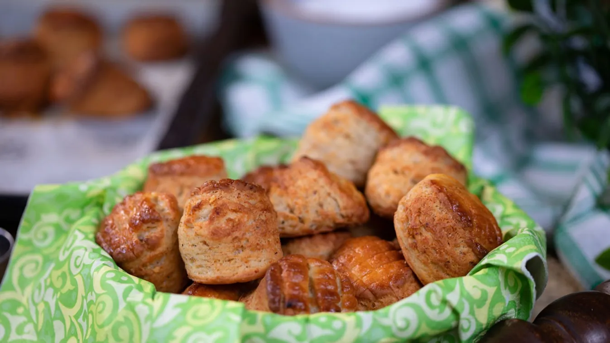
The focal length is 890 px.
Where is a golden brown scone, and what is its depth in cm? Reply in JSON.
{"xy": [302, 288], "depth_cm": 41.0}
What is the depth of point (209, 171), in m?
0.496
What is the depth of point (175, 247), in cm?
45.1
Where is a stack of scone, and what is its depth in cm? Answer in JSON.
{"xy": [307, 223], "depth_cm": 46.9}
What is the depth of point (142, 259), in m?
0.444
